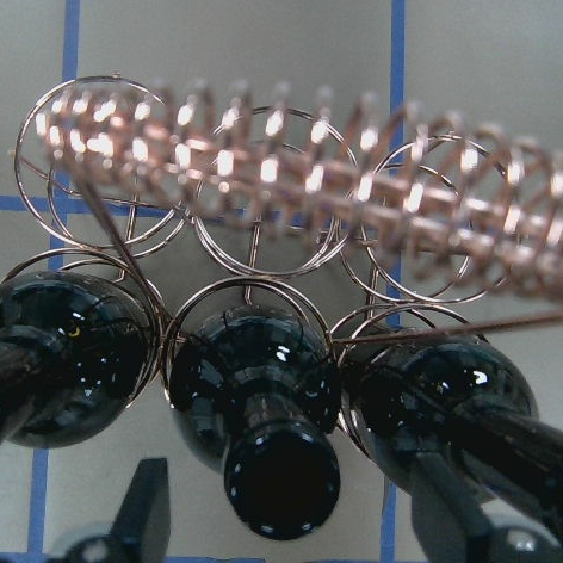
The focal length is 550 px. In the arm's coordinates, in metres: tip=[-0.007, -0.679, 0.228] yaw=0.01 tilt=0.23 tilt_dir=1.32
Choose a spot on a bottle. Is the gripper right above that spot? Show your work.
Bottle: at (253, 378)
Spot straight below the gripper: (289, 480)
Error right in the picture ≈ -0.007 m
Error up in the picture ≈ 0.027 m
Picture right, in the arm's axes = (cos(yaw), sin(yaw)) = (cos(0.01), sin(0.01)) = (1.000, 0.010)
Picture up, in the arm's axes = (-sin(yaw), cos(yaw)) = (-0.010, 1.000)
Move = error right × picture right + error up × picture up = -0.007 × (1.000, 0.010) + 0.027 × (-0.010, 1.000) = (-0.007, 0.027) m
Target = tip + move = (-0.007, -0.679) + (-0.007, 0.027) = (-0.014, -0.652) m
Length of the move = √((-0.007)² + 0.027²) = 0.028 m
Lined up (within 0.02 m)? 0.028 ≥ 0.02, so no
